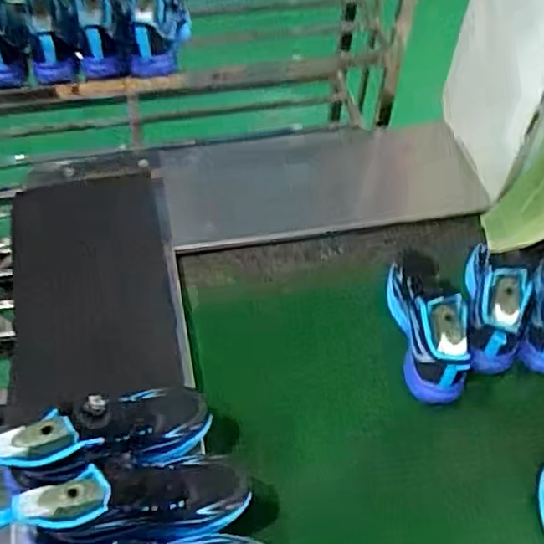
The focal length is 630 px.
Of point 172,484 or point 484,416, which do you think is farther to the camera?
point 484,416

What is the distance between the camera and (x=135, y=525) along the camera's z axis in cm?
65.7

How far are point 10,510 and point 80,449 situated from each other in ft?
0.30

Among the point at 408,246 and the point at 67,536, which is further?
the point at 408,246

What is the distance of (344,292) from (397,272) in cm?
8.6

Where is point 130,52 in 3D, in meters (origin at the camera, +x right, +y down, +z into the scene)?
(-0.225, -0.345, 1.019)

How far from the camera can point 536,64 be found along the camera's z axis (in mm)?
1072

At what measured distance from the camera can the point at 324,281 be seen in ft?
3.25

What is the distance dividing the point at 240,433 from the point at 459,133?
739 mm

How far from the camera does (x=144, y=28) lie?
1022 mm

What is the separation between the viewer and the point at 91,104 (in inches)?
54.66

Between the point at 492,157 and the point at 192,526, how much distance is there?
90.3 centimetres

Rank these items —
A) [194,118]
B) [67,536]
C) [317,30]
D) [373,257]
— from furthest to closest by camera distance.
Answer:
[194,118]
[317,30]
[373,257]
[67,536]

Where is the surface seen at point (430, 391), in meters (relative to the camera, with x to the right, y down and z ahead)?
(0.207, 0.157, 0.832)

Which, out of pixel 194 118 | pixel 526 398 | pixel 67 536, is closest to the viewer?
pixel 67 536

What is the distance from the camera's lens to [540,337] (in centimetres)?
90.7

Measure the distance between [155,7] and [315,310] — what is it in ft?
1.78

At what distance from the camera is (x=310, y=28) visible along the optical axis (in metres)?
1.24

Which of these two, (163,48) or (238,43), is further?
(238,43)

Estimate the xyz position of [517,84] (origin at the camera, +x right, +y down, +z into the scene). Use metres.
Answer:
(0.414, -0.314, 1.118)

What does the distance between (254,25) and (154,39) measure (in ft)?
1.03

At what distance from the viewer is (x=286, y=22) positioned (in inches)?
51.13

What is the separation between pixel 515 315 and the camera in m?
0.83
